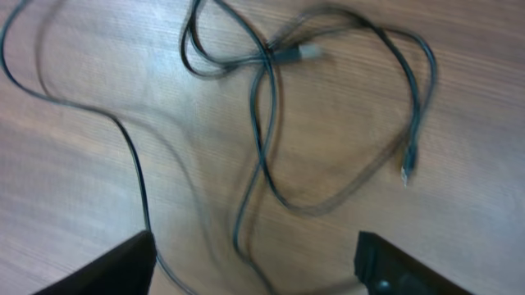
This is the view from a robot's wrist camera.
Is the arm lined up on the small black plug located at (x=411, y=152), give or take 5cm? nope
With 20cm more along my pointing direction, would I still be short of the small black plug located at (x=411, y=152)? nope
